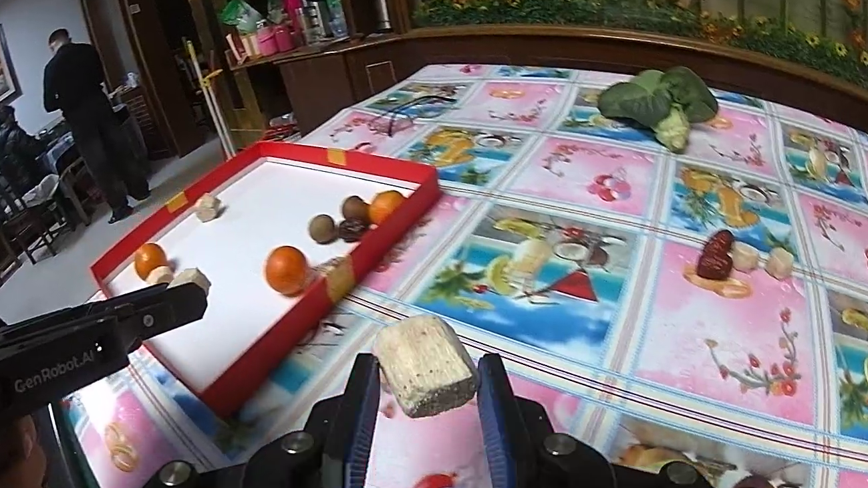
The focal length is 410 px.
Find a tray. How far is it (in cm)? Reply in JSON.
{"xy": [271, 189], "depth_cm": 41.3}
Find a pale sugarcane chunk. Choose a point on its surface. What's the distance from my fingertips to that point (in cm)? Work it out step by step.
Where the fingertips would meet: pixel (428, 377), depth ~ 12.9 cm
Pale sugarcane chunk: pixel (427, 367), depth ~ 10.9 cm
Forward = object depth - fingertip depth = 10.9 - 12.9 = -2.0 cm
Right of the fingertips ~ 0.0 cm
Down from the fingertips ~ -0.9 cm
Straight-line distance = sqrt(forward**2 + right**2 + down**2) = sqrt((-2.0)**2 + 0.0**2 + (-0.9)**2) = 2.2 cm
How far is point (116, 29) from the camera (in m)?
3.032
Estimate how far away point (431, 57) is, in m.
1.380
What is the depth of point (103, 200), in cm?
294.3
